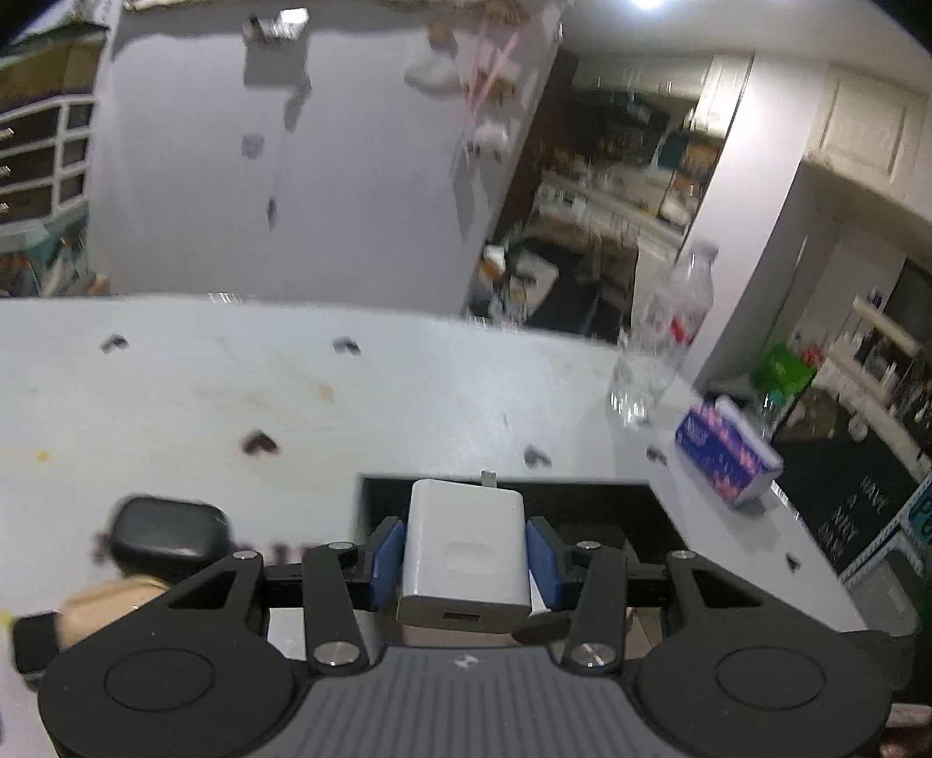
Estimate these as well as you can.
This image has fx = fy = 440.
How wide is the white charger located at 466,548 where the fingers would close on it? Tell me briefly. Somewhere near 3.8 cm.
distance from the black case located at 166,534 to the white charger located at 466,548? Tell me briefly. Around 17.3 cm.
